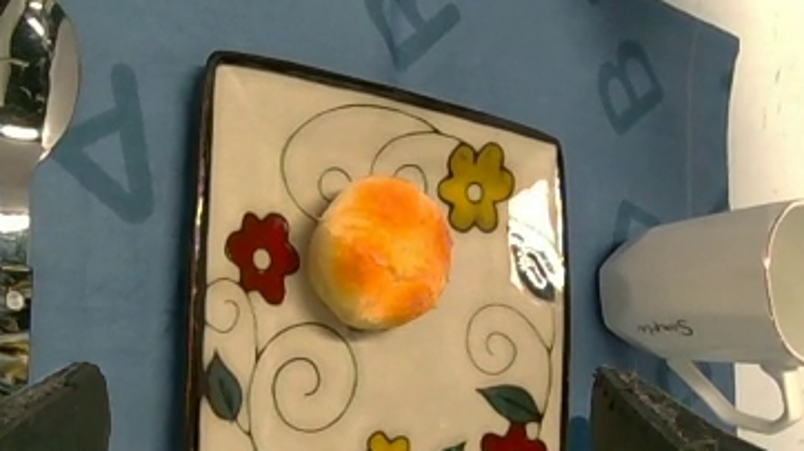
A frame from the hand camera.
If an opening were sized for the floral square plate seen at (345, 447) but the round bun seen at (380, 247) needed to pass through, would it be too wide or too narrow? too wide
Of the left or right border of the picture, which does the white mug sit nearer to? right
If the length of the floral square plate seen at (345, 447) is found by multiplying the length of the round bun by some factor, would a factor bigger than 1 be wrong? no
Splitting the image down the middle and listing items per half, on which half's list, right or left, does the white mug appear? right
